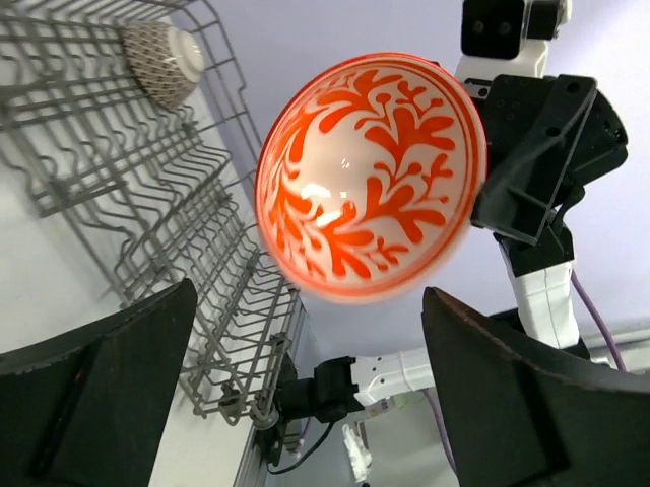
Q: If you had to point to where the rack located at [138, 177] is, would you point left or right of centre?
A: left
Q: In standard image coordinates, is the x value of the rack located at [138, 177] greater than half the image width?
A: no
